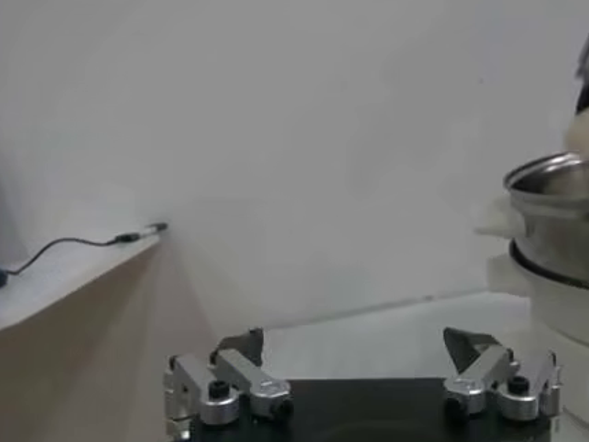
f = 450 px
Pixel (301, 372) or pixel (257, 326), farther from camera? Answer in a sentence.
Of pixel (301, 372) and pixel (257, 326), the camera is farther from pixel (257, 326).
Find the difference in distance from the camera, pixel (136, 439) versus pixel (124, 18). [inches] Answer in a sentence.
From the viewpoint, pixel (136, 439) is farther than pixel (124, 18) by approximately 6.7 inches.
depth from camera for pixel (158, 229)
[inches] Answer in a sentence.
Pixel (158, 229) appears at a camera distance of 31.1 inches.
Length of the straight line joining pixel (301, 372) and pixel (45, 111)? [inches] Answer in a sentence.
Pixel (301, 372) and pixel (45, 111) sit about 23.8 inches from each other.
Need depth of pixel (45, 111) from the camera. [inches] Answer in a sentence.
The distance between the lens and pixel (45, 111) is 31.2 inches.
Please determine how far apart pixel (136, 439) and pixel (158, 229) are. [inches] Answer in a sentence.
Between pixel (136, 439) and pixel (158, 229), the distance is 17.4 inches.
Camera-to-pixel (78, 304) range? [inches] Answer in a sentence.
From the viewpoint of this photo, pixel (78, 304) is 33.8 inches away.
